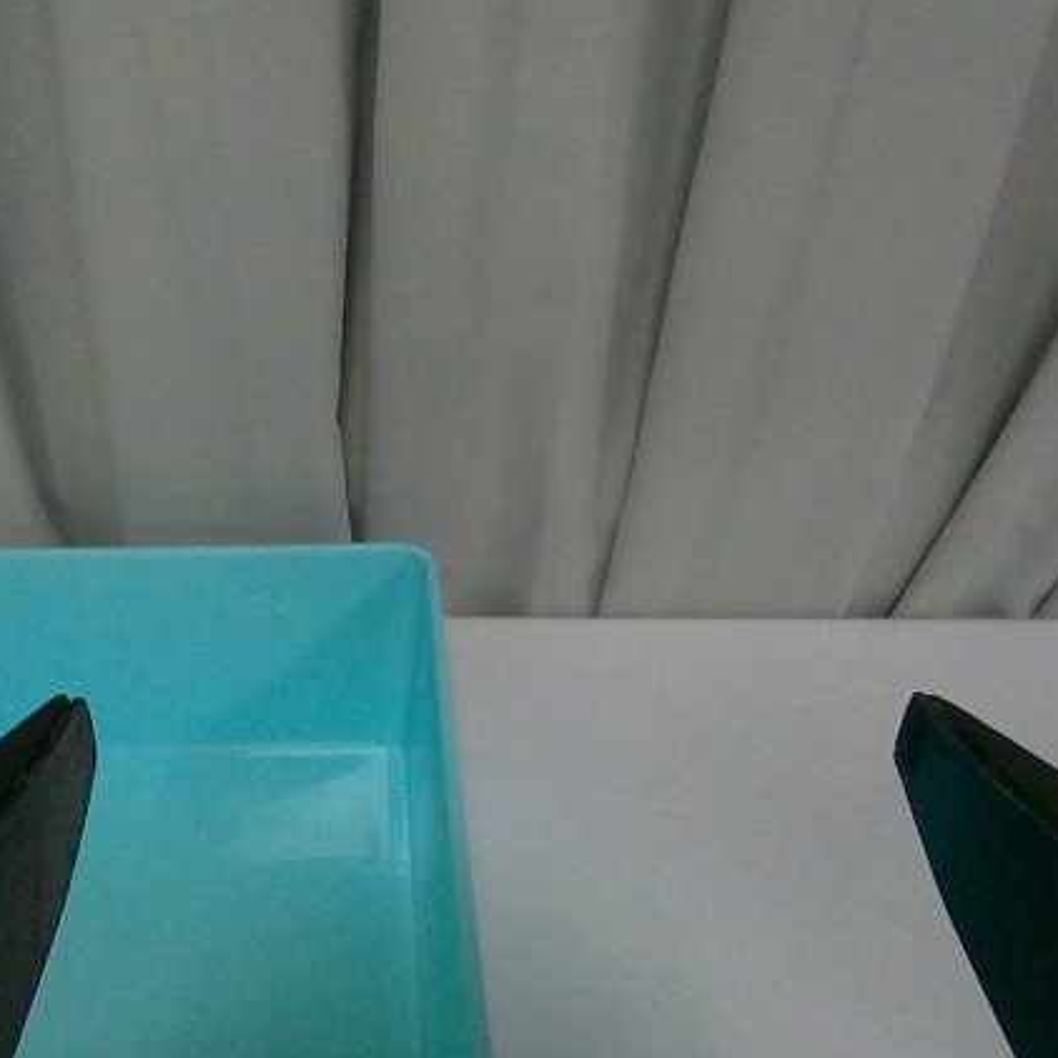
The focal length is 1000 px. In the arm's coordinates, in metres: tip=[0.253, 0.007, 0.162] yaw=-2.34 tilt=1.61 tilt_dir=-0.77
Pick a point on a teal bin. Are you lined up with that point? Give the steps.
Teal bin: at (437, 703)
Where the gripper would land if lowered straight down: below the picture
Error right in the picture ≈ 0.009 m
Error up in the picture ≈ 0.177 m
Picture right, in the arm's axes = (cos(yaw), sin(yaw)) = (cos(-2.34), sin(-2.34)) = (-0.696, -0.718)
Picture up, in the arm's axes = (-sin(yaw), cos(yaw)) = (0.718, -0.696)
Move = error right × picture right + error up × picture up = 0.009 × (-0.696, -0.718) + 0.177 × (0.718, -0.696) = (0.121, -0.130) m
New position = tip + move = (0.253, 0.007) + (0.121, -0.130) = (0.374, -0.123) m
Length of the move = √(0.121² + (-0.130)²) = 0.178 m
Lined up (within 0.02 m)? 0.178 ≥ 0.02, so no
